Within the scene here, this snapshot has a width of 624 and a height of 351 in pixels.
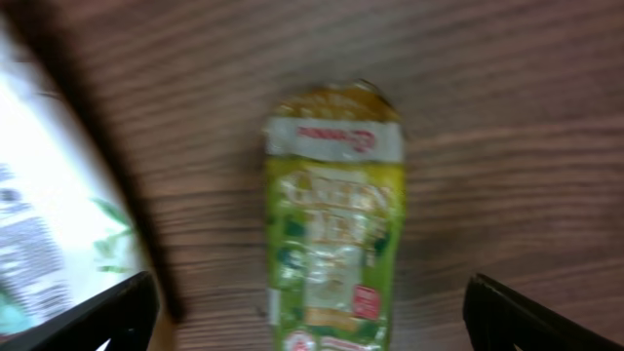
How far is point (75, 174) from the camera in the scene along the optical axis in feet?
0.475

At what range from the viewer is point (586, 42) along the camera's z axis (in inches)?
5.79

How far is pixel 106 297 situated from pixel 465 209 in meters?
0.161

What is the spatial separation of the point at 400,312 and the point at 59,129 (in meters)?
0.196

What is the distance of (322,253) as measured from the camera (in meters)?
0.133

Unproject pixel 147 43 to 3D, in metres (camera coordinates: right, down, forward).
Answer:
(-0.083, -0.067, 0.161)

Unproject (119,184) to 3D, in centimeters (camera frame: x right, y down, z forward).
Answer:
(-10.8, 0.6, 17.8)

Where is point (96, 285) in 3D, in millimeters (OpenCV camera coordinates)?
(-100, 52, 148)

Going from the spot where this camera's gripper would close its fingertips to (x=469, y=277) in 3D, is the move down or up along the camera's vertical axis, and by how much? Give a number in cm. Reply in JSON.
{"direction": "down", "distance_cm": 2.2}

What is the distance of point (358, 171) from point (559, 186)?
4.51 inches

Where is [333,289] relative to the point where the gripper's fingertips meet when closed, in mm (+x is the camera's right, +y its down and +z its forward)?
(11, 14, 40)

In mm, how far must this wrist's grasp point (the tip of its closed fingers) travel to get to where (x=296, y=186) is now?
46

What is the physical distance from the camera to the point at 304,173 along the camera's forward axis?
12.8cm

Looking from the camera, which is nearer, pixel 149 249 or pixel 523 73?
pixel 523 73

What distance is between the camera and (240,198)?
0.572ft

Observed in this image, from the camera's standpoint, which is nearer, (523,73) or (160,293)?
(523,73)

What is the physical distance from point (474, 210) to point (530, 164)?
0.118 ft

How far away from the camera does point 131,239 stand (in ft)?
0.516

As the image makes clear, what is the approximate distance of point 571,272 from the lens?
0.555 ft

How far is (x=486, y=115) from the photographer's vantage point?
0.157 meters

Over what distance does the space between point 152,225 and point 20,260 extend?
0.057 m

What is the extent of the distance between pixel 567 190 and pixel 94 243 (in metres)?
0.237

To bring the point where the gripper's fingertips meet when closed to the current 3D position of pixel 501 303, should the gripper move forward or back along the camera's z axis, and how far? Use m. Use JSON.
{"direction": "back", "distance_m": 0.019}

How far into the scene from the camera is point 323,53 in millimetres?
156

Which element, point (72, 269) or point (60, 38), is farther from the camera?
point (60, 38)
